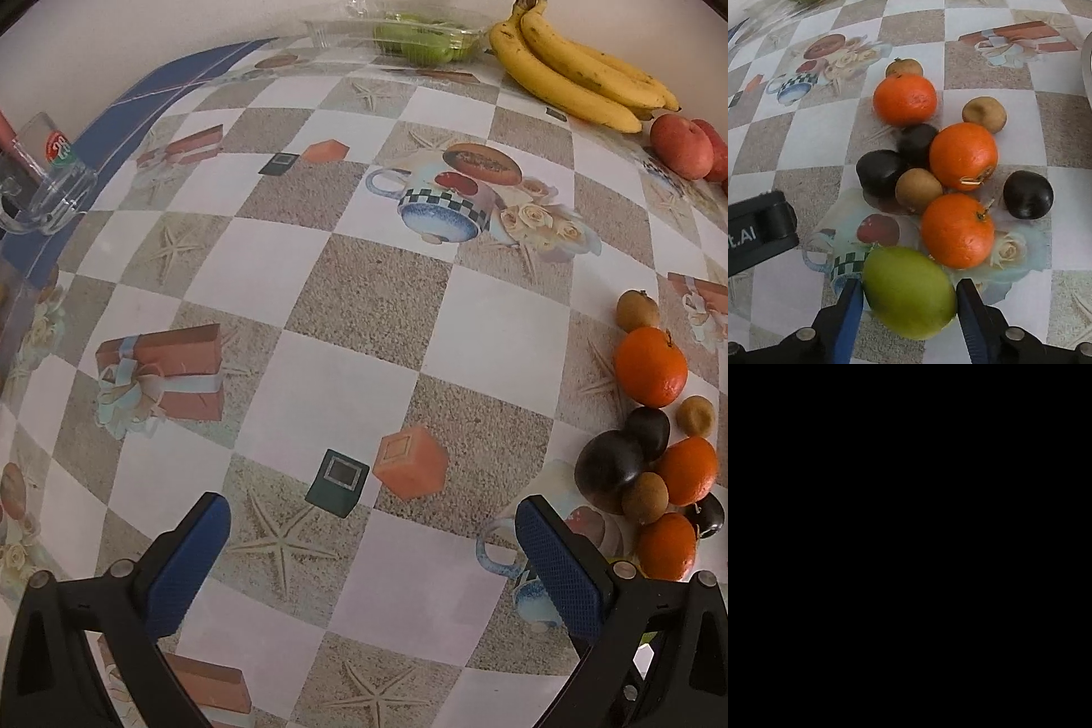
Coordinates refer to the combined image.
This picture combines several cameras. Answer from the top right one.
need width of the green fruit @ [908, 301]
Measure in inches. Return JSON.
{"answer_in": 1.9}
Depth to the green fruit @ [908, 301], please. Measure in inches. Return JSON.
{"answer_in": 4.1}
